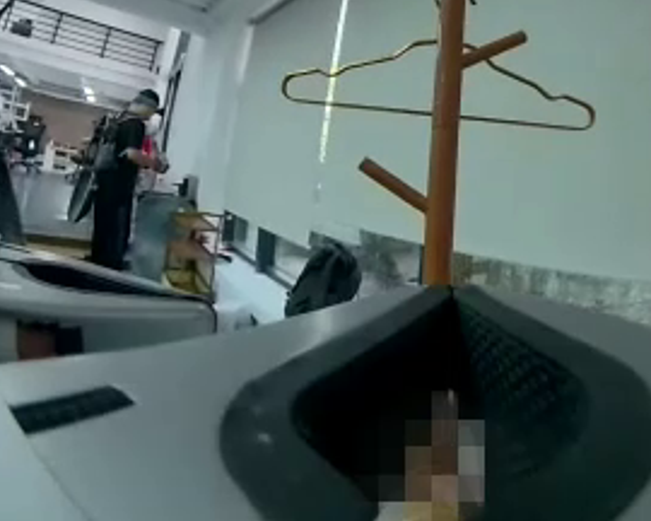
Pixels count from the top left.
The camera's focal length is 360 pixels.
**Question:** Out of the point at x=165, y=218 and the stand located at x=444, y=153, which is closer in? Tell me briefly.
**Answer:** I'd say the stand located at x=444, y=153.

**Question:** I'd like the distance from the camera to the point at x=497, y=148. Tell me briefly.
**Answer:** I'd estimate 1.09 metres.

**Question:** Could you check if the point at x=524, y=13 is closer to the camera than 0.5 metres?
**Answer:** Nope

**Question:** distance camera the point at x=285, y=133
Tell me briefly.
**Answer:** It's 2.52 metres away.

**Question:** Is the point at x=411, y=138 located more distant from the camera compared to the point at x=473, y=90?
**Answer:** Yep

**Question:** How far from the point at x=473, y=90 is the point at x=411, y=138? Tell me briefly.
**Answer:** About 0.37 metres, straight-line.

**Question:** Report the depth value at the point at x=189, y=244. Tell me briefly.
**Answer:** Its depth is about 3.49 metres.

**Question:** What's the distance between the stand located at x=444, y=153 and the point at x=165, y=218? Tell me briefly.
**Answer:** roughly 3.45 metres

